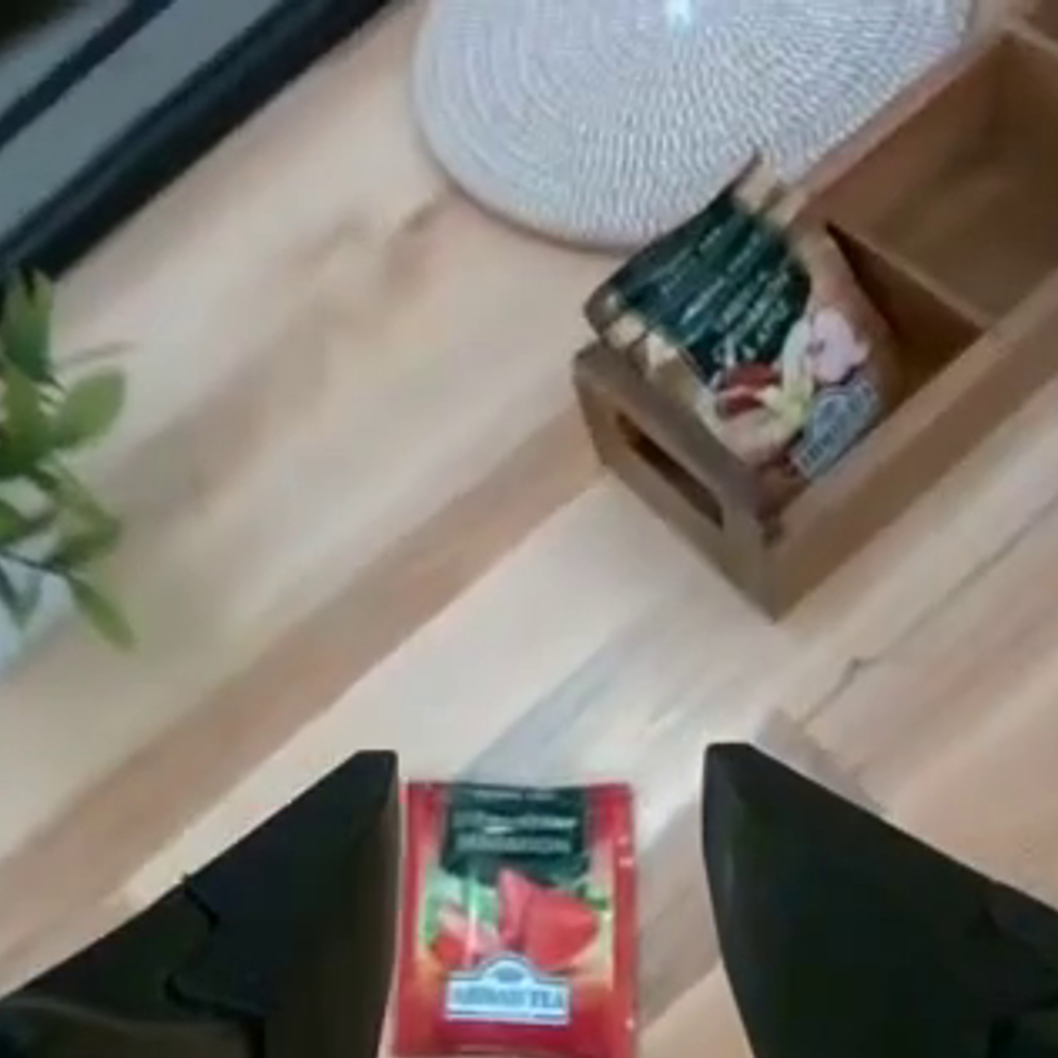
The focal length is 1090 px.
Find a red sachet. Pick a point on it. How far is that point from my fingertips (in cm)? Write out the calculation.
Where the fingertips would meet: at (559, 802), depth ≈ 11.0 cm
Red sachet: at (520, 922), depth ≈ 29.7 cm
Ahead = object depth - fingertip depth = 29.7 - 11.0 = 18.7 cm
Right of the fingertips ≈ 0.7 cm
Down from the fingertips ≈ 6.6 cm
Total distance = √(ahead² + right² + down²) = √(18.7² + 0.7² + 6.6²) = 19.8 cm
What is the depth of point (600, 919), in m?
0.293
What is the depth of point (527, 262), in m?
0.374
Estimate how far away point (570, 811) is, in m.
0.304
